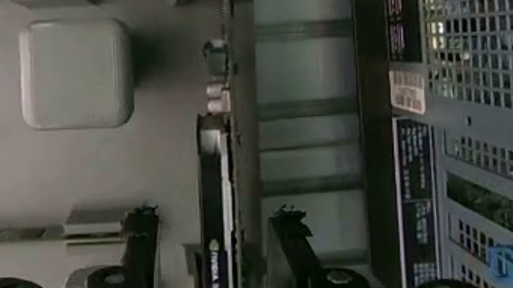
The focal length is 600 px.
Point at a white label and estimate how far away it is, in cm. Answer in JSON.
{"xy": [405, 82], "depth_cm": 26.9}
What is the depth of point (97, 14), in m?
0.295
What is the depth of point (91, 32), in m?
0.154
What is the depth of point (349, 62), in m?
0.302
